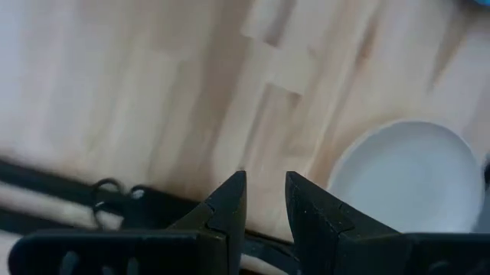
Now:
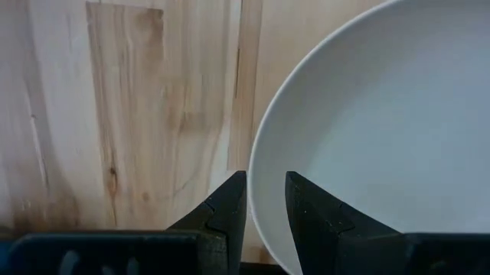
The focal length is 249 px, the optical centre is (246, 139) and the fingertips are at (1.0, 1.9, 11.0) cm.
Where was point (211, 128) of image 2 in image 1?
[305, 156]
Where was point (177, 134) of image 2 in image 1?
[286, 156]
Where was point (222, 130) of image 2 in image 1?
[310, 158]
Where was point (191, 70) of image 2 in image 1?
[304, 124]
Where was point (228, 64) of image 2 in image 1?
[324, 125]
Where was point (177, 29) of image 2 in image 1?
[304, 105]
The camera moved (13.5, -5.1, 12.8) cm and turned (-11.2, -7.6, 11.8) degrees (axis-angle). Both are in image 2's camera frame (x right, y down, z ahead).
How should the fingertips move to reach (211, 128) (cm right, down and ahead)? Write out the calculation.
Same point in image 1: (305, 156)
Lens distortion: small
With the camera's turn undone = (305, 156) rotated by (11.2, 7.6, -11.8) degrees = (339, 90)
Shift in x = 339 - 211 = 128 px
Pixels from centre = 339 - 246 = 93 px
Depth = (focal length × move right - pixels from centre × move ahead) / shift = (249 × 13.5 - 93 × 12.8) / 128 = (3361.5 - 1190.4) / 128 = 2171.1 / 128 = 17.0 cm
Right of the camera = (x - centre x) × depth / focal length = (211 - 246) × 17.0 / 249 = -2.4 cm
Down from the camera = (y - centre y) × depth / focal length = (128 - 139) × 17.0 / 249 = -0.8 cm
Offset = (right, down, depth) - fingertips = (-2.4, -0.8, 17.0) - (1.0, 1.9, 11.0) = (-3.4, -2.7, 6.0) cm
If I closed now, would that point be between the fingertips? no
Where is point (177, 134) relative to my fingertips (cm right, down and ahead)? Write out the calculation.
Same point in image 1: (286, 156)
Lens distortion: small
With the camera's turn undone = (286, 156) rotated by (11.2, 7.6, -11.8) degrees = (319, 95)
Shift in x = 319 - 177 = 142 px
Pixels from centre = 319 - 246 = 73 px
Depth = (focal length × move right - pixels from centre × move ahead) / shift = (249 × 13.5 - 73 × 12.8) / 142 = (3361.5 - 934.4) / 142 = 2427.1 / 142 = 17.1 cm
Right of the camera = (x - centre x) × depth / focal length = (177 - 246) × 17.1 / 249 = -4.7 cm
Down from the camera = (y - centre y) × depth / focal length = (134 - 139) × 17.1 / 249 = -0.3 cm
Offset = (right, down, depth) - fingertips = (-4.7, -0.3, 17.1) - (1.0, 1.9, 11.0) = (-5.7, -2.2, 6.1) cm
If I closed now, would that point be between the fingertips? no
